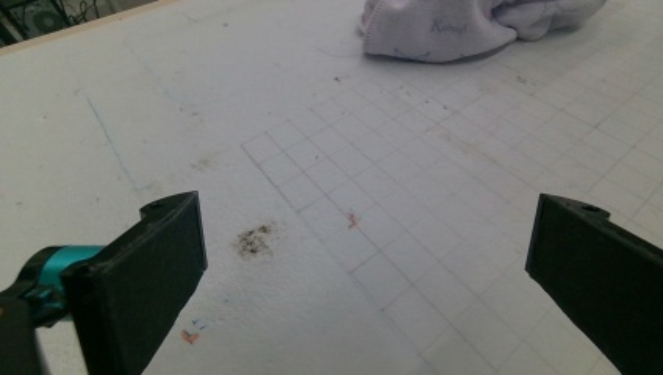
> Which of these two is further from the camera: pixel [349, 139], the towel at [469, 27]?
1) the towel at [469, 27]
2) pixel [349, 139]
1)
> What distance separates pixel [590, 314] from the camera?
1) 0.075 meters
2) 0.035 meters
1)
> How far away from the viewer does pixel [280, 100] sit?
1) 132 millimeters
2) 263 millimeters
2)
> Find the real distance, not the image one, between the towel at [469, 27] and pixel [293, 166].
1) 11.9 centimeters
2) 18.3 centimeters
2)
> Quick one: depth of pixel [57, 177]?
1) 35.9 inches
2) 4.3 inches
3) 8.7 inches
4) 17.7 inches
3)
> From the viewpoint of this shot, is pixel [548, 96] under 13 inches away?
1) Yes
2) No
1)
